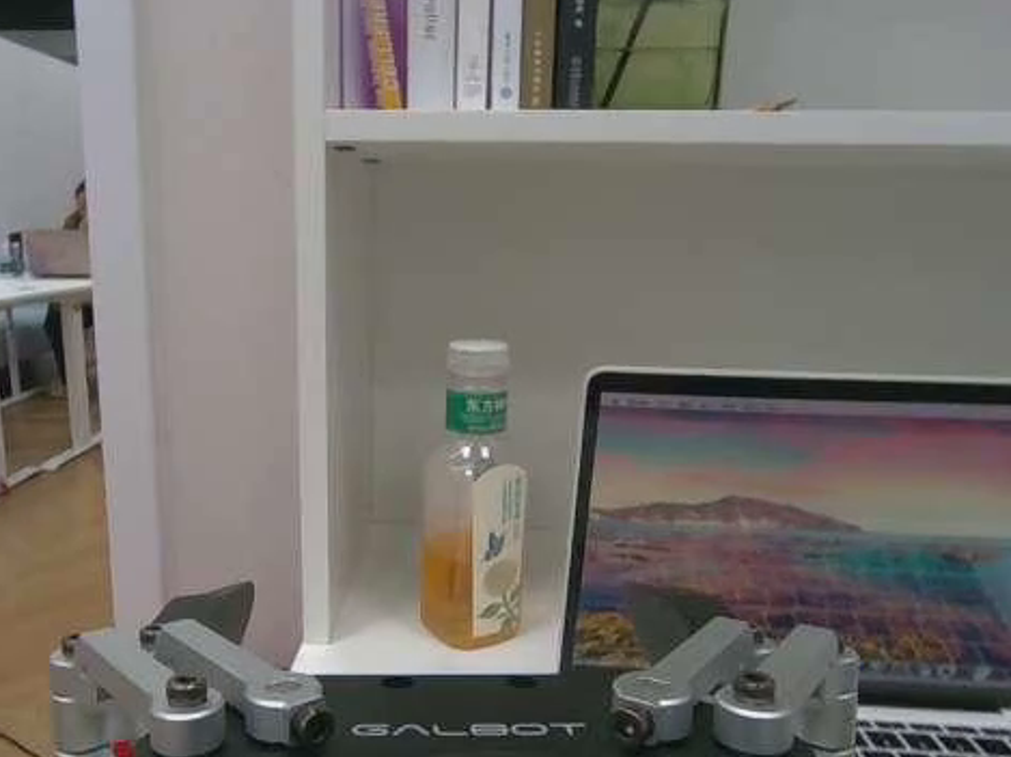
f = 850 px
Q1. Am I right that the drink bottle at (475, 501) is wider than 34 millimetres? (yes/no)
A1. Yes

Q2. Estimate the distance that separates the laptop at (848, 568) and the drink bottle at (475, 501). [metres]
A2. 0.214 metres

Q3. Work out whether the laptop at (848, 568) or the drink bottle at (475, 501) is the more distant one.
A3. The drink bottle

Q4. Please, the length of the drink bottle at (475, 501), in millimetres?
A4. 205 millimetres

